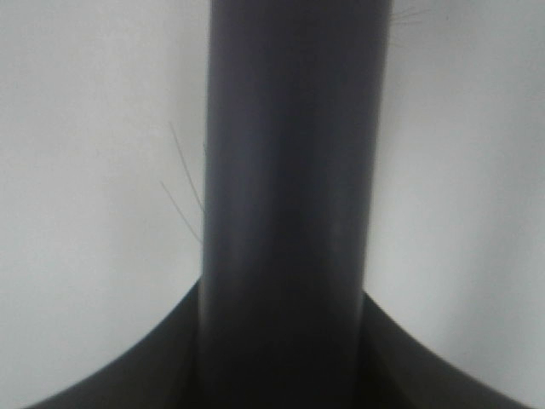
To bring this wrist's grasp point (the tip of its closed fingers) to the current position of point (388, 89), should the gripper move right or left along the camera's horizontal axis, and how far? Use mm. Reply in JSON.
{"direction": "right", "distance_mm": 51}

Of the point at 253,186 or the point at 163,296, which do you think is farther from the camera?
the point at 163,296

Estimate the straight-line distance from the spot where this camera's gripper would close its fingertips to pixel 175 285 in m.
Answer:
0.122

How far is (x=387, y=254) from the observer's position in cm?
22.9

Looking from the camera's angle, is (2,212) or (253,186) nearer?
(253,186)

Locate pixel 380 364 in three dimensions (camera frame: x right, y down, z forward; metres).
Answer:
(0.018, 0.030, 0.073)

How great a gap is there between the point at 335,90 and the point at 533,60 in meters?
0.160

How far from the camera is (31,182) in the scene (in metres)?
0.199

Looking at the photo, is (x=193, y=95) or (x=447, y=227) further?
(x=447, y=227)

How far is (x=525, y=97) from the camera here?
0.644 feet

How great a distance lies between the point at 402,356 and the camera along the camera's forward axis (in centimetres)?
7.6

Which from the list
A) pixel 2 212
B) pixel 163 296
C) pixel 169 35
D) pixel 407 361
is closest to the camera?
pixel 407 361

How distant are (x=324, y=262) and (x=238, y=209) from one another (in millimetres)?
18

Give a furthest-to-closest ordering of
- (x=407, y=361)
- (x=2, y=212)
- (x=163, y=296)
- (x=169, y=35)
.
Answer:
(x=163, y=296), (x=2, y=212), (x=169, y=35), (x=407, y=361)

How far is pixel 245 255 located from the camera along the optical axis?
0.076m

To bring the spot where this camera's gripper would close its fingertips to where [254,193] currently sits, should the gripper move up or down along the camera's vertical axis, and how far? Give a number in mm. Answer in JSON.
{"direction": "up", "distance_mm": 31}

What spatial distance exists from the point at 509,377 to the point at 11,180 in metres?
0.311

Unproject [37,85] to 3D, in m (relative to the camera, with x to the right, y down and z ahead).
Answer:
(-0.099, -0.044, 0.181)

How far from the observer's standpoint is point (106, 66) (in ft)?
0.589

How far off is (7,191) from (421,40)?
0.198m

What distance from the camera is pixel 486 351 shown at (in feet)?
0.871

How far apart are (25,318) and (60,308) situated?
0.020 metres

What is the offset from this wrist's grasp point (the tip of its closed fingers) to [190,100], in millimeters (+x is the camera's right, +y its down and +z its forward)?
(-36, -71, 67)

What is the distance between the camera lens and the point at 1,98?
0.182m

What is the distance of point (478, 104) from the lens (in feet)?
0.644

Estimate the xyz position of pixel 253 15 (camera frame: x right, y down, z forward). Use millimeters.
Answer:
(-3, -29, 72)

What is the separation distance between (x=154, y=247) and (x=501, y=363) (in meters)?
0.225
